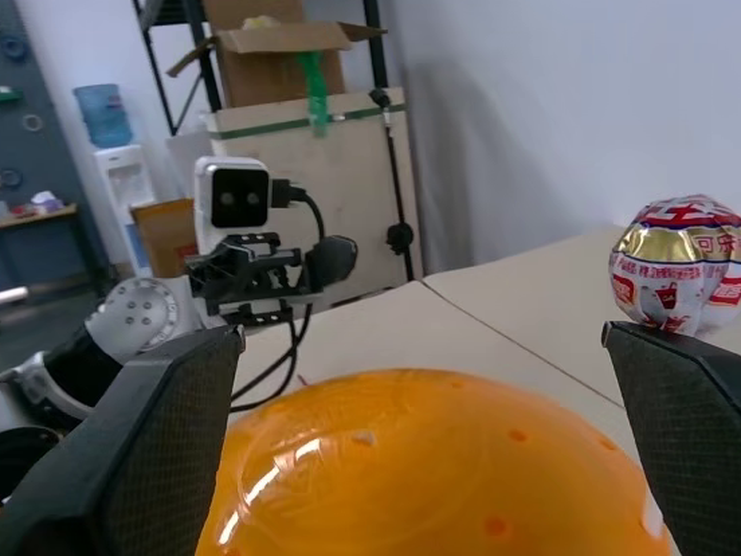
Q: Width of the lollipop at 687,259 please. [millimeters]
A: 23
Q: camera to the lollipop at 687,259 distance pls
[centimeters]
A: 8.8
